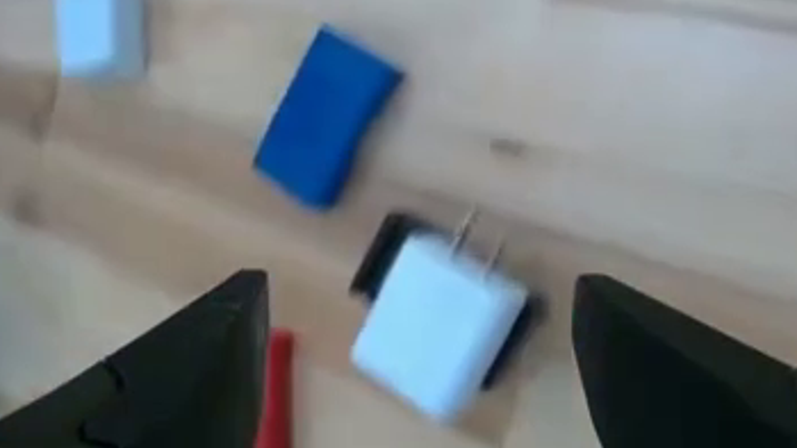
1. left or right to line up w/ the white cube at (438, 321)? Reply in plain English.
right
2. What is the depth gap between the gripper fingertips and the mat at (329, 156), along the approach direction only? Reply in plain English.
I can't see the mat here.
